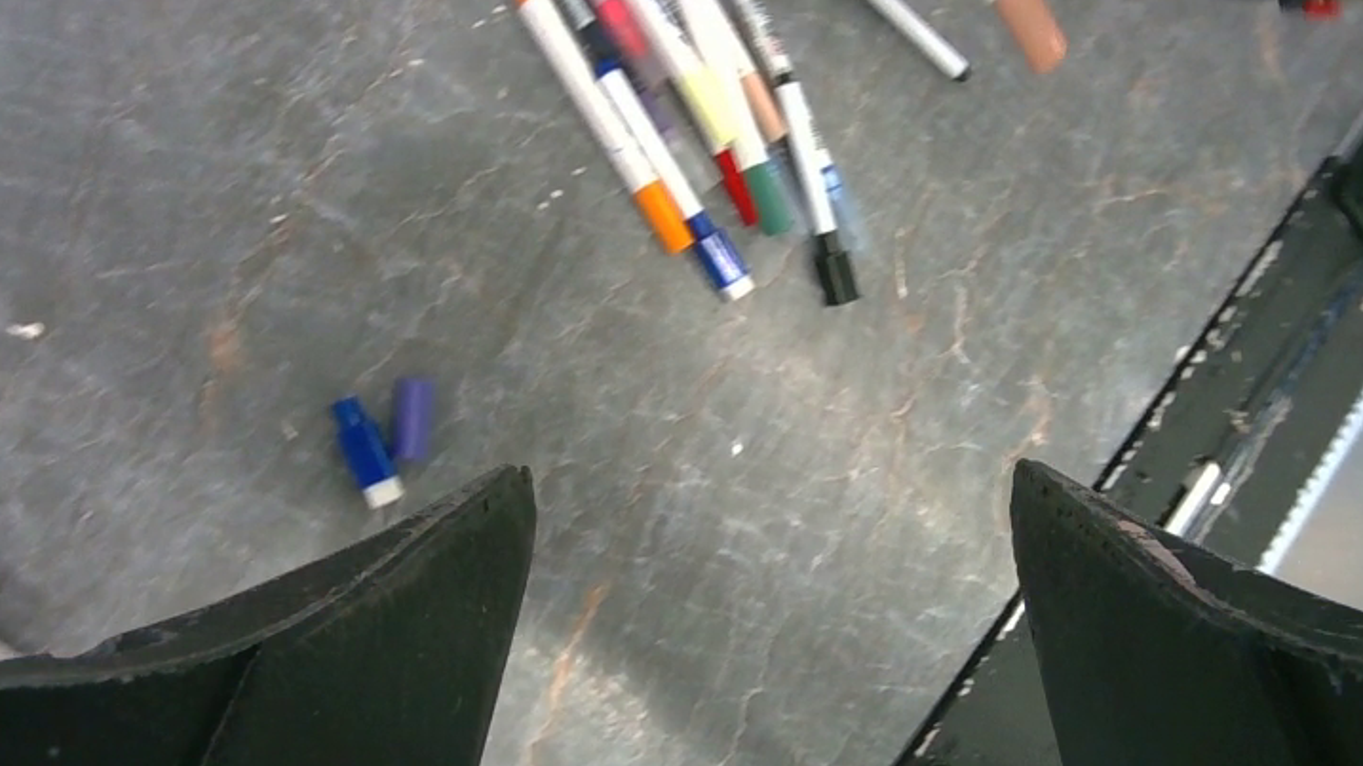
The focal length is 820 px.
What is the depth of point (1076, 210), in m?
0.432
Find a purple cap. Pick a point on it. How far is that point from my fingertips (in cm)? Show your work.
Where the fingertips would meet: at (768, 483), depth ≈ 14.9 cm
Purple cap: at (411, 407), depth ≈ 30.8 cm
Ahead = object depth - fingertip depth = 30.8 - 14.9 = 15.9 cm
Right of the fingertips ≈ -13.6 cm
Down from the fingertips ≈ -0.8 cm
Straight-line distance = √(ahead² + right² + down²) = √(15.9² + (-13.6)² + (-0.8)²) = 20.9 cm
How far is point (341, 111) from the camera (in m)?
0.311
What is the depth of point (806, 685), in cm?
37.4
